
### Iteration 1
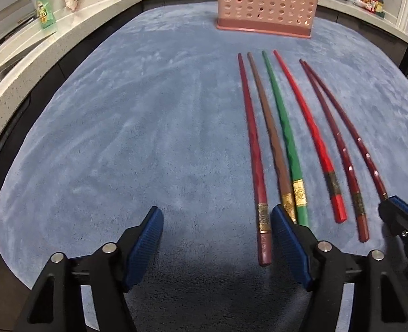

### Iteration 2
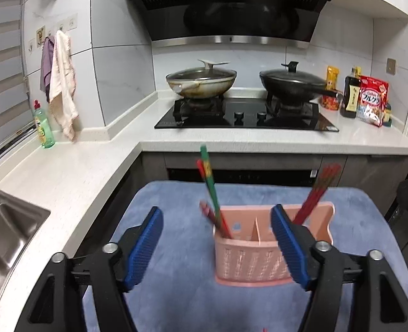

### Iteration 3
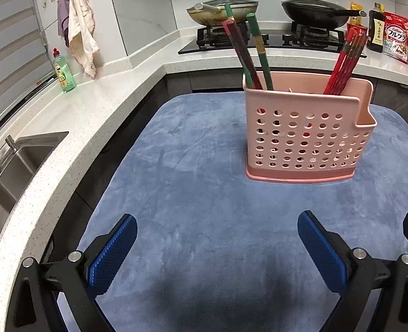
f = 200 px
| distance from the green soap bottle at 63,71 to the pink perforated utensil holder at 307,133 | 95 cm |
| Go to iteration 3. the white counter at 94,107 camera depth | 46 cm |
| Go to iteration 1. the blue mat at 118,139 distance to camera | 16 cm |
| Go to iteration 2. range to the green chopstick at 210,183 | 26 cm |
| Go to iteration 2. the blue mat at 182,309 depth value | 27 cm |
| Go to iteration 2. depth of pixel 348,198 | 45 cm |
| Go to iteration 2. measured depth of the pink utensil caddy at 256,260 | 25 cm |
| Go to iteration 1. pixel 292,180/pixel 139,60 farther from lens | pixel 139,60 |
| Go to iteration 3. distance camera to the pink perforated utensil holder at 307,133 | 21 cm |
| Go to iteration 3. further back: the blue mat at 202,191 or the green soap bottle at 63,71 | the green soap bottle |
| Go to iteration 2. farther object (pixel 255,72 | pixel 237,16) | pixel 255,72 |
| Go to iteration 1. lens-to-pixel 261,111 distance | 17 cm |
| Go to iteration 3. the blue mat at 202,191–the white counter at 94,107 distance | 40 cm |
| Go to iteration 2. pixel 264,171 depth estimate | 71 cm |
